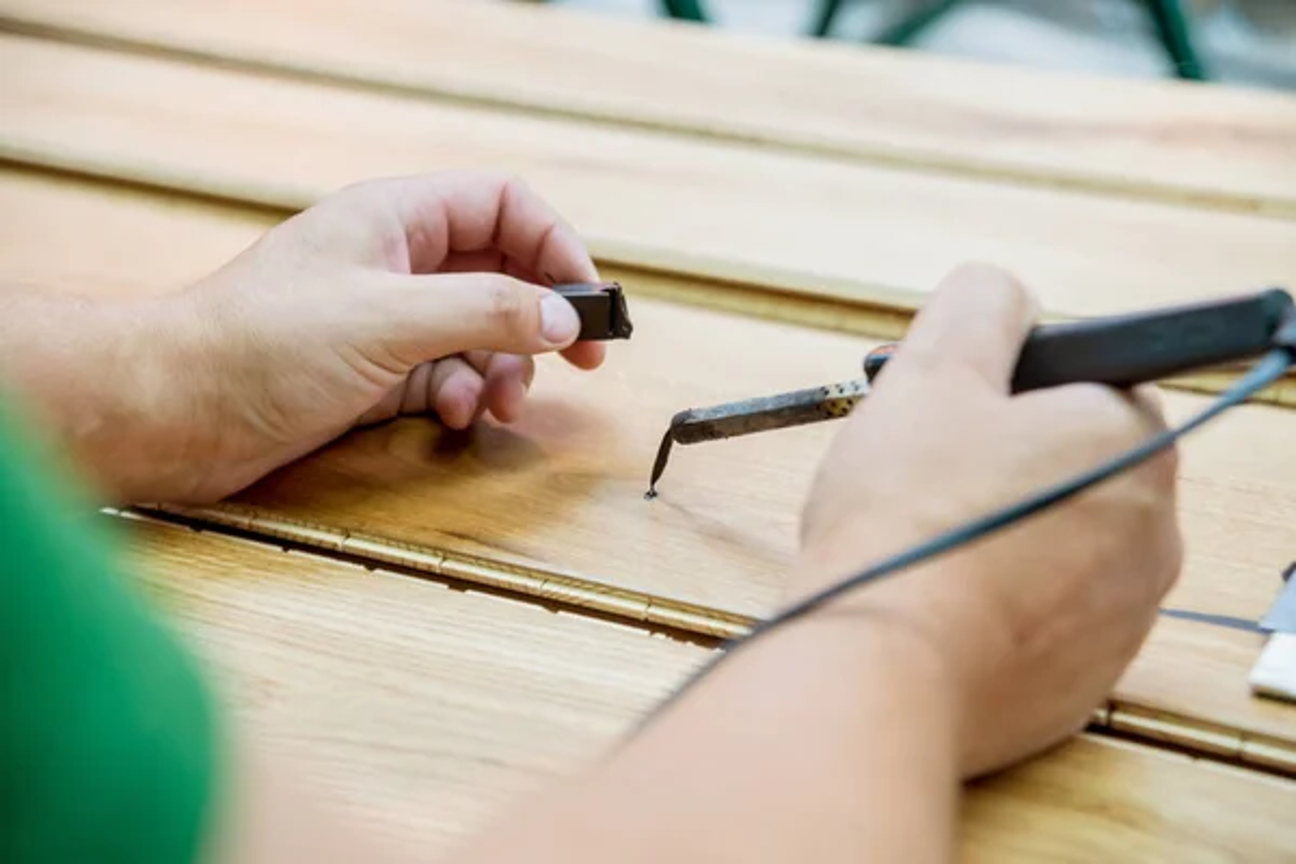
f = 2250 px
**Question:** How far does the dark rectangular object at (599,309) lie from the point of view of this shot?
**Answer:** 65.1 cm

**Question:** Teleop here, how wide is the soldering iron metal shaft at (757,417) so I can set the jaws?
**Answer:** 0.9 cm

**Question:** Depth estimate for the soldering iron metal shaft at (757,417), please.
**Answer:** 61.8 cm

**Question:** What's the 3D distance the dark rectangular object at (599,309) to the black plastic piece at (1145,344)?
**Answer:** 18.3 cm

